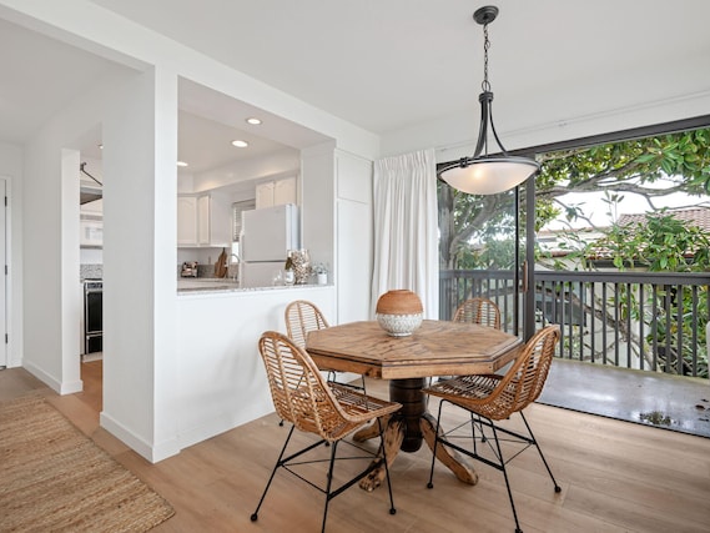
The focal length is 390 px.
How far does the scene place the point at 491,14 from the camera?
2107 mm

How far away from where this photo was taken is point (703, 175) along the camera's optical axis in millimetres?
3719

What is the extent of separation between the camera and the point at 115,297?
2.57 meters

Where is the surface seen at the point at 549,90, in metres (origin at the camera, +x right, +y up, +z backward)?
(1.53, 1.38, -3.07)

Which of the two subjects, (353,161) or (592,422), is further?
(353,161)

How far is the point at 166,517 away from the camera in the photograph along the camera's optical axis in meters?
1.76

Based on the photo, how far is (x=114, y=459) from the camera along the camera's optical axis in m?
2.27

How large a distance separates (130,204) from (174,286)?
0.61 meters

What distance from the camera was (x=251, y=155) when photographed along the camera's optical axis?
4709mm

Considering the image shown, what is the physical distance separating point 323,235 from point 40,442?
2.54 m

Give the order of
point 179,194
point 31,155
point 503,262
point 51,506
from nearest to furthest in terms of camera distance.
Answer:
point 51,506, point 503,262, point 31,155, point 179,194

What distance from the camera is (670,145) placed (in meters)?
3.64

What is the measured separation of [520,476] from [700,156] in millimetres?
3486

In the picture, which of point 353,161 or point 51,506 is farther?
point 353,161

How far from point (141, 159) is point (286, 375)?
165 cm

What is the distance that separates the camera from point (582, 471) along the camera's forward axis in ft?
6.97

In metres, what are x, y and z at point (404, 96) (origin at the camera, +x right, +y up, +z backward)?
(0.41, 1.39, -3.20)

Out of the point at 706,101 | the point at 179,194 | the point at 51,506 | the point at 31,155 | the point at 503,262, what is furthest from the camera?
the point at 179,194

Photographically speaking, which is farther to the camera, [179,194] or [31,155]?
[179,194]

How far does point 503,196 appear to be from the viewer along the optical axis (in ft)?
11.2

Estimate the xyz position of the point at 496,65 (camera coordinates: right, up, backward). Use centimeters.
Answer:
(97, 138, -268)

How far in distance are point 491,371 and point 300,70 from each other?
2339 mm

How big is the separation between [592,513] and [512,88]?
2.80 m
